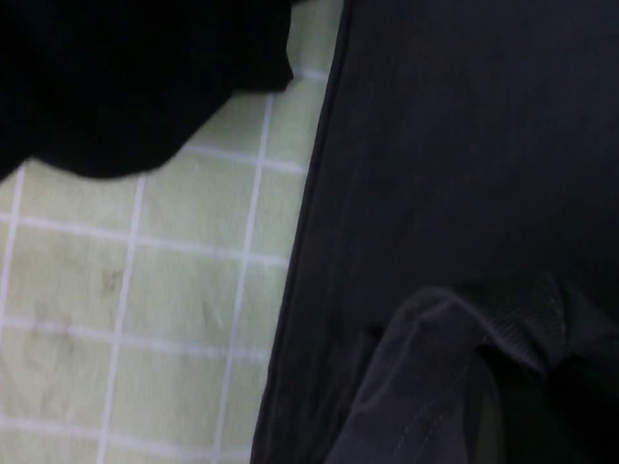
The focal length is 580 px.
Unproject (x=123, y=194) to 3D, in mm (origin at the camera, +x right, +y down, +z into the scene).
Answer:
(-77, -16, 242)

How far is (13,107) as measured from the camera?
0.15m

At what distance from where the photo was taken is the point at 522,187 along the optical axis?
0.26 meters

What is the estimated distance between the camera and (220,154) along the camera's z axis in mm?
246

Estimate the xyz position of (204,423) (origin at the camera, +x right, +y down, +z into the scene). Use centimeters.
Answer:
(-4.5, 8.1, 24.7)

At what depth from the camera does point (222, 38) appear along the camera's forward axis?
7.68 inches

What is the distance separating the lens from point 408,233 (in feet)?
0.84

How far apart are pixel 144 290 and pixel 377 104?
0.415ft

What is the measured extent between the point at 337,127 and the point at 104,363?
14.0 cm

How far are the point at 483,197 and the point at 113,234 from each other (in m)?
0.16

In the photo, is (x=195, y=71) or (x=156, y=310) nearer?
(x=195, y=71)

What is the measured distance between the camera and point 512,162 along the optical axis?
0.26m

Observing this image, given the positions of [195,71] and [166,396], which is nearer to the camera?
[195,71]

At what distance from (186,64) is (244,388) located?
0.446ft

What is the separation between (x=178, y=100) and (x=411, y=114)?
106mm

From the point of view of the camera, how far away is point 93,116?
173mm

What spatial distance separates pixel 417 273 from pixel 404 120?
0.07 metres

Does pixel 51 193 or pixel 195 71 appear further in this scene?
pixel 51 193

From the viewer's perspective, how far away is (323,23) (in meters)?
0.25

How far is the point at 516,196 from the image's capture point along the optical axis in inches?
10.20

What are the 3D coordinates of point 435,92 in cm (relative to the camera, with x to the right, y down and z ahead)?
(5.4, -6.0, 25.3)
